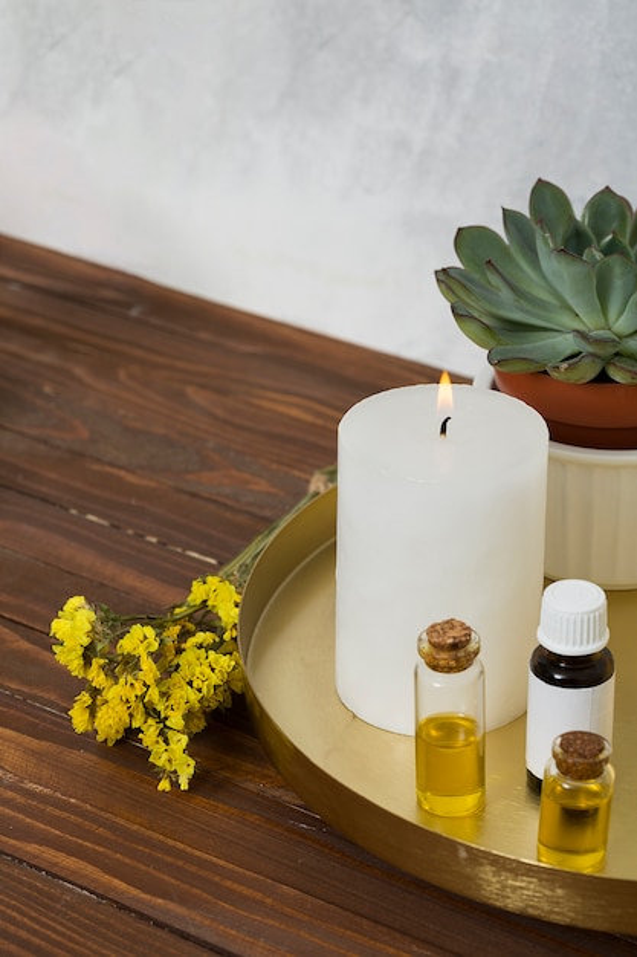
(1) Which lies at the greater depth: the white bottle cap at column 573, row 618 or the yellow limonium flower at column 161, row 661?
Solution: The yellow limonium flower is the farther one.
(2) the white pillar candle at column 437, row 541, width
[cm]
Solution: 6.3 centimeters
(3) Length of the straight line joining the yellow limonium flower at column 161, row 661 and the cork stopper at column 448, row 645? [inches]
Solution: Approximately 5.4 inches.
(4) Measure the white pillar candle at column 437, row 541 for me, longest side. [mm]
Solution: Approximately 106 millimeters.
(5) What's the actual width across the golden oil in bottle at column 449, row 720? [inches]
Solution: About 0.8 inches across.
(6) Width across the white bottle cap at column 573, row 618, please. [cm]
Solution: About 2.2 centimeters, judging by the image.
